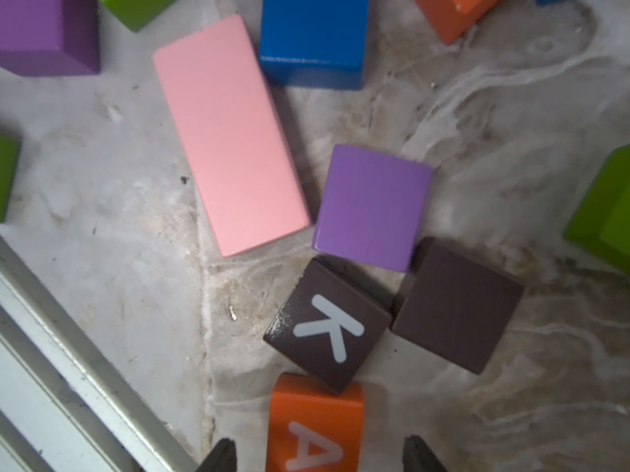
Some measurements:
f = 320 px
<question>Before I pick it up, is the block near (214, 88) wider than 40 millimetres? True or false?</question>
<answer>false</answer>
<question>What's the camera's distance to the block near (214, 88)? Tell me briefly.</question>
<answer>The depth of the block near (214, 88) is 0.09 metres.</answer>
